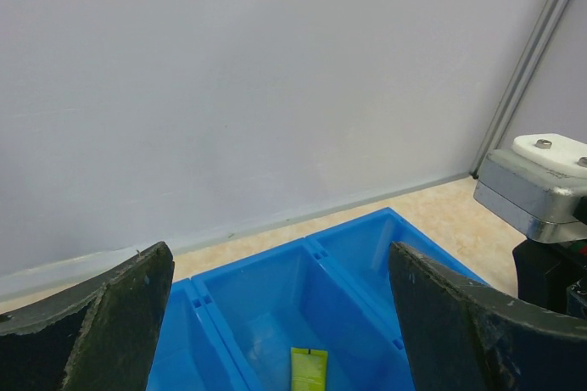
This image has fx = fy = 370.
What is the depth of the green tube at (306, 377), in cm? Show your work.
Physical span ≈ 3.8 cm
Endpoints: (292, 377), (325, 377)
Span in the image = 325 − 292 = 33 px
Depth = focal length × physical span ÷ span in the image = 370 × 3.8 ÷ 33 = 42.6 cm
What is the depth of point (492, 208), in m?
0.157
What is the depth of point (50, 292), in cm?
51.3
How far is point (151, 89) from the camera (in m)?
0.465
